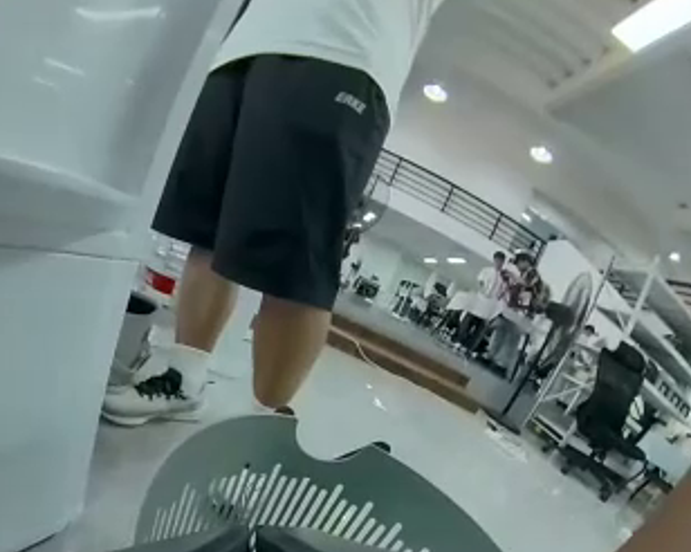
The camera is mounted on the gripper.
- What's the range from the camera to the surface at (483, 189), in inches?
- Roughly 278.0 inches from the viewpoint.
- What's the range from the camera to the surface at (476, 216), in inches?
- Roughly 281.9 inches from the viewpoint.
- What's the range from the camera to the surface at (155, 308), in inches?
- Roughly 28.1 inches from the viewpoint.
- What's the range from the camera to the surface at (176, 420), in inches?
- Roughly 25.9 inches from the viewpoint.
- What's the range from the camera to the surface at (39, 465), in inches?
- Roughly 8.1 inches from the viewpoint.
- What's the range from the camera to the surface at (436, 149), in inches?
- Roughly 275.1 inches from the viewpoint.
